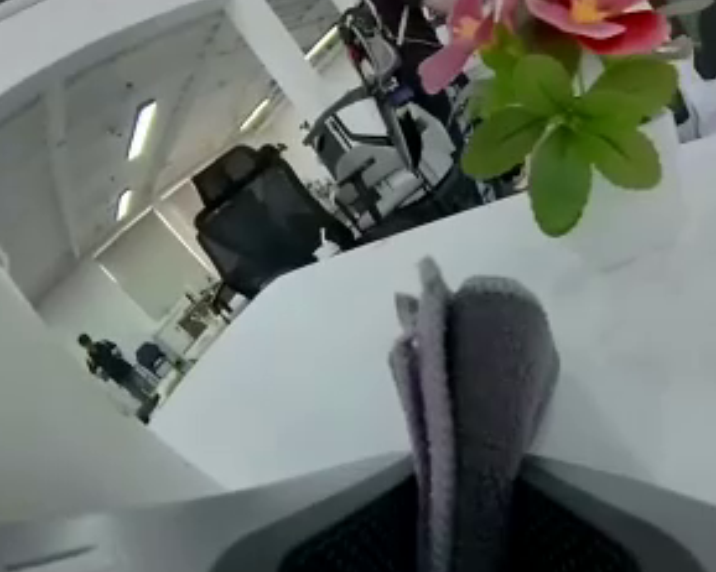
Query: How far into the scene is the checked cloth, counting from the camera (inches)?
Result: Checked cloth not found
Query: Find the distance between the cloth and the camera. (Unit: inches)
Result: 3.4
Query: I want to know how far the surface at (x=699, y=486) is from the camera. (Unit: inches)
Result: 2.7
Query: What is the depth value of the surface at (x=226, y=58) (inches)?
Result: 161.5
